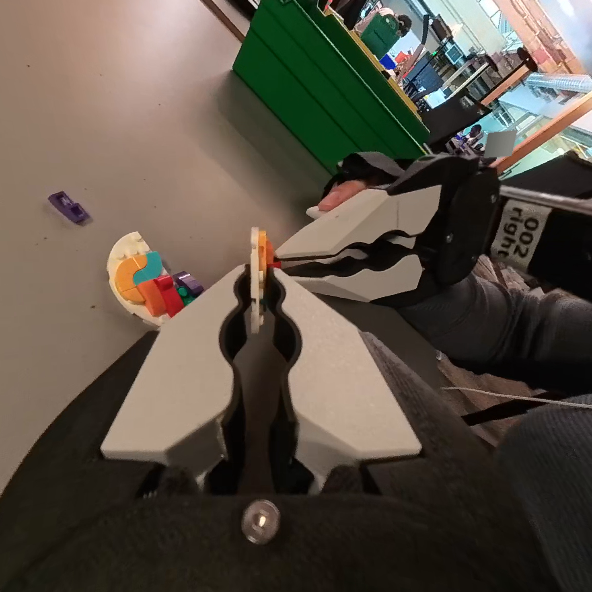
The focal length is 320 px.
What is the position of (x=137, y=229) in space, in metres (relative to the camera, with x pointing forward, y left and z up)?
(0.176, 0.091, 0.038)

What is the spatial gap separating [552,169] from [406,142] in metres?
1.001

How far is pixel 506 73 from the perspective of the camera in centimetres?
531.8

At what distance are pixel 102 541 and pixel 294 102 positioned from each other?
1.543 feet

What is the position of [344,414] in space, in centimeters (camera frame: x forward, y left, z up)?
(7.2, -1.0, -2.6)

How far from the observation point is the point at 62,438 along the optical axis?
0.199 feet

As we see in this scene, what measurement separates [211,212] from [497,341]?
1.081 ft

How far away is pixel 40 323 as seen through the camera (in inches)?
4.64

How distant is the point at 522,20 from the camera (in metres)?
5.343

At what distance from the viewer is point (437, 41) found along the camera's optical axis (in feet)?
15.116

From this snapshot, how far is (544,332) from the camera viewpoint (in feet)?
1.185

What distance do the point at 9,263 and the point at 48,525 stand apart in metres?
0.117

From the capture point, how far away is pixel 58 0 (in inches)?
9.35

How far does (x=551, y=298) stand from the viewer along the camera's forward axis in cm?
37.1

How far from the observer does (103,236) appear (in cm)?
15.8

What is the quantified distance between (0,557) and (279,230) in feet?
0.856

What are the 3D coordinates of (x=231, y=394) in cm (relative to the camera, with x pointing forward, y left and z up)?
(7.4, 1.6, -2.3)
